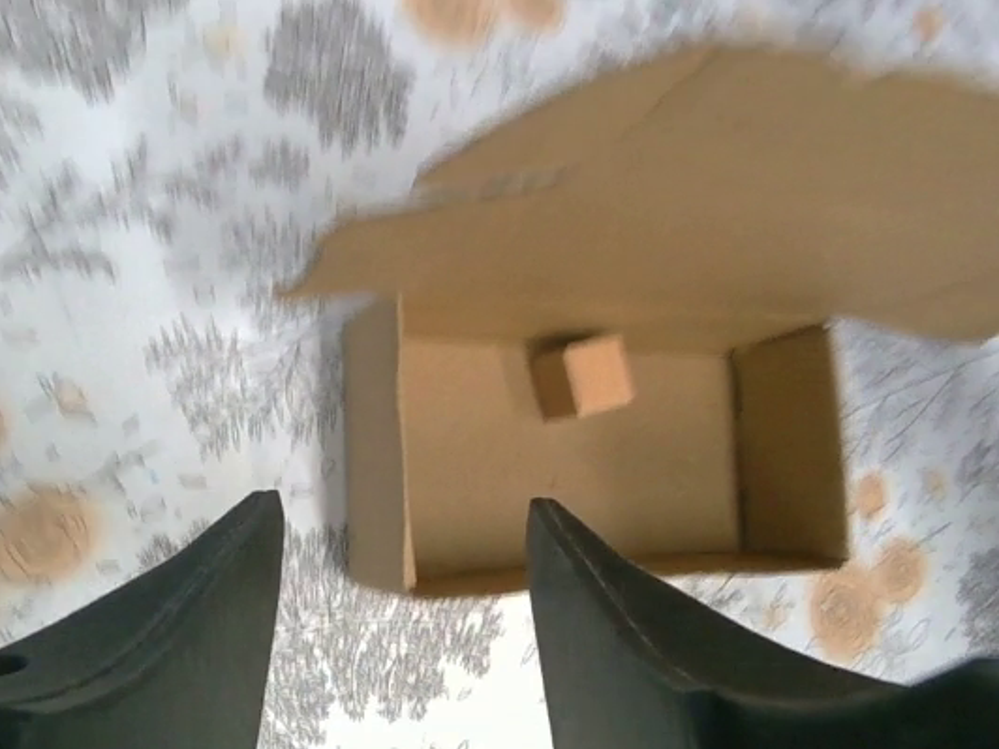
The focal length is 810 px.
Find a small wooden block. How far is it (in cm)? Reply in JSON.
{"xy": [579, 368], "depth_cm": 29.8}
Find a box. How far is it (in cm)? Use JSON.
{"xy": [746, 194], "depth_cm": 17.5}
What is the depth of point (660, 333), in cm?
30.9
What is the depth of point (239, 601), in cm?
10.7
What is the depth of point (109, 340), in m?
0.261
